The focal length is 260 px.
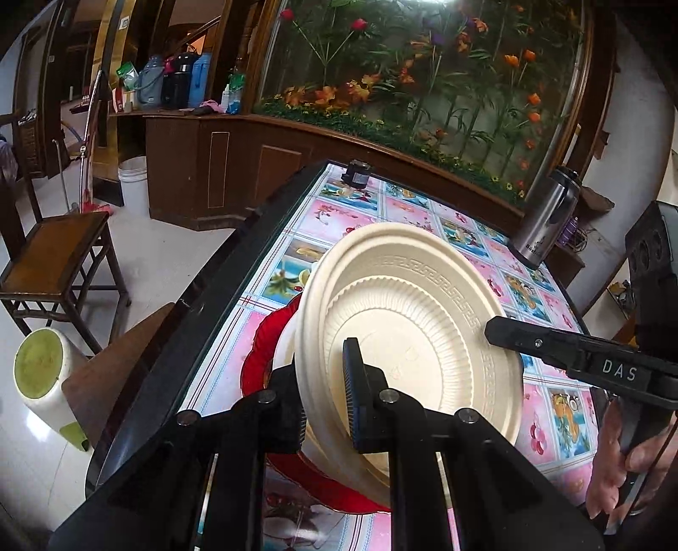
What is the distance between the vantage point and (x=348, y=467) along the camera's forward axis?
2.78 inches

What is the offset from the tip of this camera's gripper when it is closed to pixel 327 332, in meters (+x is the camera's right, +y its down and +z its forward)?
(0.001, -0.007, 0.000)

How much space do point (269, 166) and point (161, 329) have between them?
1.339 m

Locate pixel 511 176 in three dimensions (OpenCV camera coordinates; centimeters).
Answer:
(113.7, -62.1, 121.4)

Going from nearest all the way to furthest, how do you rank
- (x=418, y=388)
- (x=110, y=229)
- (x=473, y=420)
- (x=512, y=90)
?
(x=473, y=420), (x=418, y=388), (x=512, y=90), (x=110, y=229)

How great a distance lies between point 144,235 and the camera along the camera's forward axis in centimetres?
135.0

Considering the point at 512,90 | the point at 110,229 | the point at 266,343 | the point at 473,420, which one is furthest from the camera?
the point at 110,229

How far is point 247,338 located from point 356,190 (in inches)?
18.31

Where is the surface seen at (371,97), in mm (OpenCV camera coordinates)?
(234, -931, 1104)

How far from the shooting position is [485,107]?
101.4cm

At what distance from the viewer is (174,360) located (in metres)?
0.192

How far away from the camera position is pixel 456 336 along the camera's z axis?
158 mm

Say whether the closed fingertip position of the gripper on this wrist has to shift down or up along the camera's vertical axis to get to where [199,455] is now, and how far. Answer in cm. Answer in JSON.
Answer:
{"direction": "down", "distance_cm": 1.7}

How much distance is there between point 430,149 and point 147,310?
5.460 feet

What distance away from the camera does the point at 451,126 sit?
1.140 metres

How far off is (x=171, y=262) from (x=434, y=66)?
1.764 metres

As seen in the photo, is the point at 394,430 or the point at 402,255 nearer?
the point at 394,430

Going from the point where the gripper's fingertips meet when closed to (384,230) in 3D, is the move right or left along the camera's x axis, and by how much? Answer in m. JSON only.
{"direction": "right", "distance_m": 0.030}

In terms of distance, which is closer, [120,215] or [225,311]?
[225,311]

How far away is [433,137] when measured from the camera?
3.934ft

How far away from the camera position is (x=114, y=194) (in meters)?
1.442

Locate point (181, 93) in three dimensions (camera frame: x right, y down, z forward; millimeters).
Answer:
(-840, -1071, 1063)

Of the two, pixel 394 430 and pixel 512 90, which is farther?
pixel 512 90

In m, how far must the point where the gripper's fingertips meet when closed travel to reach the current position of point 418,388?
0.066

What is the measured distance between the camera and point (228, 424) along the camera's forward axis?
0.064m

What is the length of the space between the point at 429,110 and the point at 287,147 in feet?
2.629

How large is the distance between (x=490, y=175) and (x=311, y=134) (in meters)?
1.062
